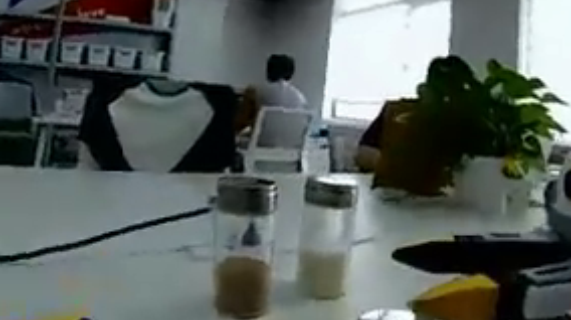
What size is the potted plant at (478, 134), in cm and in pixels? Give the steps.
Actual size ≈ 32.5 cm
Edges: (454, 186), (510, 67)
Size in pixels = √((510 - 454)² + (186 - 67)²) = 132 px
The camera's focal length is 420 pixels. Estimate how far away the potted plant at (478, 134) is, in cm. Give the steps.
Distance from the camera = focal length · actual size / size in pixels = 420 · 32.5 / 132 = 103.4 cm
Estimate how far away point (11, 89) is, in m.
3.33
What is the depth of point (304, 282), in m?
0.42
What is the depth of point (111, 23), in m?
4.36
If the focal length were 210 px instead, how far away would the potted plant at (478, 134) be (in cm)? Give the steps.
Distance from the camera = focal length · actual size / size in pixels = 210 · 32.5 / 132 = 51.7 cm
